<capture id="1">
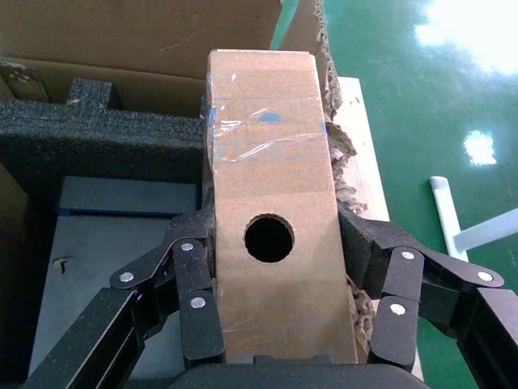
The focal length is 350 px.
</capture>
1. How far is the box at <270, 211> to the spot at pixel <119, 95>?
The direct distance between the box at <270, 211> and the spot at pixel <119, 95> works out to 343 mm.
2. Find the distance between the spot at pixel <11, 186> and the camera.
The distance from the camera to the spot at pixel <11, 186> is 391 mm.
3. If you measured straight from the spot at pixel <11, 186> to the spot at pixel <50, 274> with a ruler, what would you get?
The spot at pixel <11, 186> and the spot at pixel <50, 274> sit about 111 mm from each other.
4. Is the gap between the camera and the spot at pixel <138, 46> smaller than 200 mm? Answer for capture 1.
no
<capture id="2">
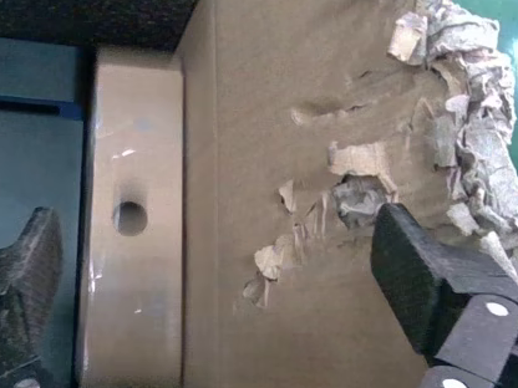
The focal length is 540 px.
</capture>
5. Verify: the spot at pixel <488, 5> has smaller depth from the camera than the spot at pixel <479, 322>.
no
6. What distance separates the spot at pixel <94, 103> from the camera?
From the viewpoint of this photo, the spot at pixel <94, 103> is 321 mm away.
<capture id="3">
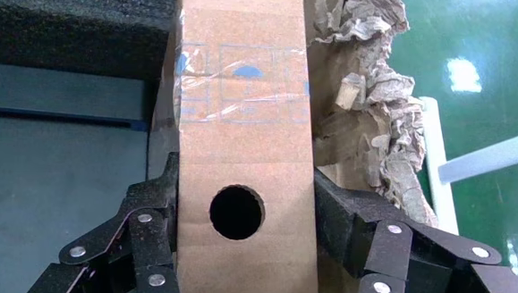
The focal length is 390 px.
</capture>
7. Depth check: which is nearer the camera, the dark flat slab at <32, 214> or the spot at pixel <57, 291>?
Between the spot at pixel <57, 291> and the dark flat slab at <32, 214>, the nearer to the camera turns out to be the spot at pixel <57, 291>.
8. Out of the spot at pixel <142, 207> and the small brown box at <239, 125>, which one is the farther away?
As for the spot at pixel <142, 207> and the small brown box at <239, 125>, the farther away is the small brown box at <239, 125>.
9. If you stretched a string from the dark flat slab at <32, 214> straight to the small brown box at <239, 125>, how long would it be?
Taking depth into account, the dark flat slab at <32, 214> and the small brown box at <239, 125> are 247 mm apart.
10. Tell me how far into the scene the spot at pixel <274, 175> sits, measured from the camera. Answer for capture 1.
The camera sees the spot at pixel <274, 175> at a depth of 145 mm.
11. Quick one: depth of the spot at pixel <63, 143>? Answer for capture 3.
Along the camera's viewing axis, the spot at pixel <63, 143> is 327 mm out.
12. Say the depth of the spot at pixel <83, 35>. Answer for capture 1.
The spot at pixel <83, 35> sits 346 mm from the camera.
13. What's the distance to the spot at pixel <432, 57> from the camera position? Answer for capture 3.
The distance from the camera to the spot at pixel <432, 57> is 1793 mm.
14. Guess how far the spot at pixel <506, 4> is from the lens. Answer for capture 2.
The camera sees the spot at pixel <506, 4> at a depth of 1837 mm.
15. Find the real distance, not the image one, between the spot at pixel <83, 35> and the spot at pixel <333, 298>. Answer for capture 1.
The distance separating the spot at pixel <83, 35> and the spot at pixel <333, 298> is roughly 354 mm.
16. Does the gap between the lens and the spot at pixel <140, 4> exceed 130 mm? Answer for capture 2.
yes
